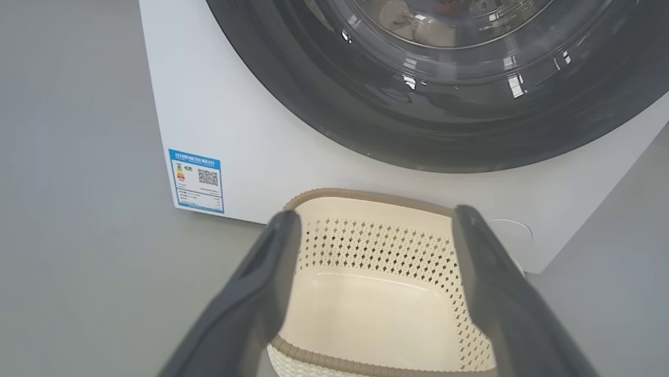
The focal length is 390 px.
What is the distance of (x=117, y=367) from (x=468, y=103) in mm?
460

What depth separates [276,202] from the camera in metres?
0.55

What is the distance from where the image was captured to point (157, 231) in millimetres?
576

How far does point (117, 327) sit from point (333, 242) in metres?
0.26

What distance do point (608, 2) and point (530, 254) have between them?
371 millimetres

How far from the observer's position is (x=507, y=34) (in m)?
0.36

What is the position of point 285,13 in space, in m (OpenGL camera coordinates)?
(-0.044, 0.160, -0.349)

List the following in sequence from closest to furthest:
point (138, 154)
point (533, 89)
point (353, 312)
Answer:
point (533, 89)
point (353, 312)
point (138, 154)

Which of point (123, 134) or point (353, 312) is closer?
point (353, 312)

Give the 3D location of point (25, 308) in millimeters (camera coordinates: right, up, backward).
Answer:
(-342, -133, -484)

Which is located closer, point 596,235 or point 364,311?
point 364,311

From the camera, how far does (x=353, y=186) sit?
20.03 inches

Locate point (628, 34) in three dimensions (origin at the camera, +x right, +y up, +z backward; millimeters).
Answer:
(258, 134, -296)

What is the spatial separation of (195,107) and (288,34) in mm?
158

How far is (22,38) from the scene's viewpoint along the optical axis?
0.84m

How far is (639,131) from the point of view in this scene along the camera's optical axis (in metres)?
0.39

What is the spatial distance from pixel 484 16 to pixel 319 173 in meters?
0.27

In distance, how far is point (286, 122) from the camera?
0.45 m

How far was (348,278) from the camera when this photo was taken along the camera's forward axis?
569 millimetres

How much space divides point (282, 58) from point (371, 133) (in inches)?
4.51

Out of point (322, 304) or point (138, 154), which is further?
point (138, 154)

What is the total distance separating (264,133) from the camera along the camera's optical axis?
46.7 centimetres

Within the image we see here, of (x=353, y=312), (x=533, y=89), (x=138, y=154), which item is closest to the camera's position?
(x=533, y=89)
